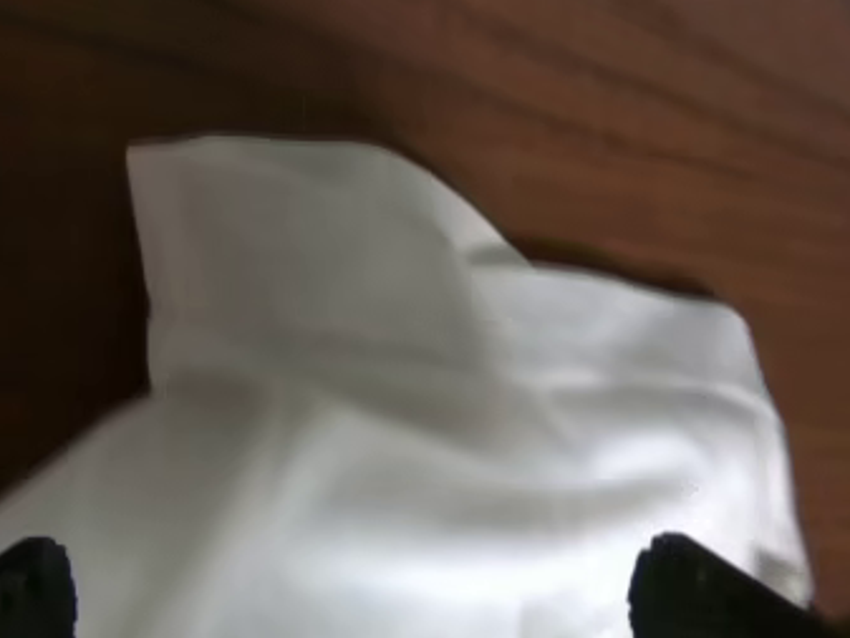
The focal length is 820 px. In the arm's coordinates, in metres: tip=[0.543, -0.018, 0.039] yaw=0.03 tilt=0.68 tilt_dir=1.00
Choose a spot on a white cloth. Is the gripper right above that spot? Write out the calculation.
White cloth: pixel (354, 523)
Going straight down, the gripper lands at: (246, 519)
Error right in the picture ≈ 0.019 m
Error up in the picture ≈ -0.002 m
Picture right, in the arm's axes = (cos(yaw), sin(yaw)) = (cos(0.03), sin(0.03)) = (1.000, 0.030)
Picture up, in the arm's axes = (-sin(yaw), cos(yaw)) = (-0.030, 1.000)
Move = error right * picture right + error up * picture up = 0.019 * (1.000, 0.030) + (-0.002) * (-0.030, 1.000) = (0.019, -0.001) m
New position = tip + move = (0.543, -0.018) + (0.019, -0.001) = (0.562, -0.019) m
Distance to move = sqrt(0.019^2 + (-0.001)^2) = 0.019 m
Lined up (within 0.02 m)? 0.019 < 0.02, so yes
